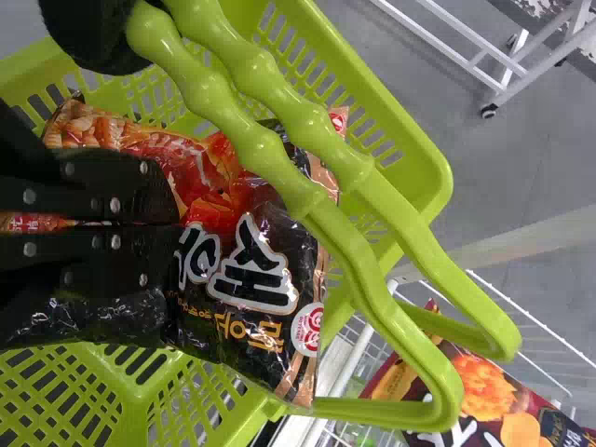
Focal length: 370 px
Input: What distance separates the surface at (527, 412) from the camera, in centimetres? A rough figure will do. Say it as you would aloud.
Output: Thirty-three centimetres.
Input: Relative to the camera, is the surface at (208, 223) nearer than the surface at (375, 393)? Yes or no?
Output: Yes.
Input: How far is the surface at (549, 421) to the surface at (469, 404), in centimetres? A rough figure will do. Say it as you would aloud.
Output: Seven centimetres.
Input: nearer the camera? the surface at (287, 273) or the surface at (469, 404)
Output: The surface at (287, 273).
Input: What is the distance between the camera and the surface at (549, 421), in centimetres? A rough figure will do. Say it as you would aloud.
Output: Thirty-three centimetres.
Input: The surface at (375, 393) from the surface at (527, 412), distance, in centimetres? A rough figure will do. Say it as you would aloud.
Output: Fourteen centimetres.
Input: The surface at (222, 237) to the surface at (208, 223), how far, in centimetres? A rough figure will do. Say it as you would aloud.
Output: One centimetre.
